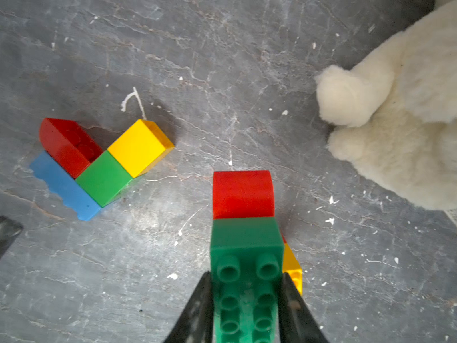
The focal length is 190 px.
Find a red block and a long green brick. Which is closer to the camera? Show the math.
Red block: at (68, 143), depth ≈ 16.2 cm
Long green brick: at (246, 245), depth ≈ 8.1 cm
Depths: 8.1 < 16.2
Answer: long green brick
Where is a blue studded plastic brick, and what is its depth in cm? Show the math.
Position in the image: (48, 170)
Edges: (58, 194), (73, 179)
Apparent size = √((73 - 58)² + (194 - 179)²) = 21 px
Real size ≈ 1.9 cm
Distance = focal length · real size / apparent size = 190 · 1.9 / 21 = 17.2 cm
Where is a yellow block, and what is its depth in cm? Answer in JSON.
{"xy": [142, 147], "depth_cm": 16.7}
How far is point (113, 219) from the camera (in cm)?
20.7
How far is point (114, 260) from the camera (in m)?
0.215
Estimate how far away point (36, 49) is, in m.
0.174
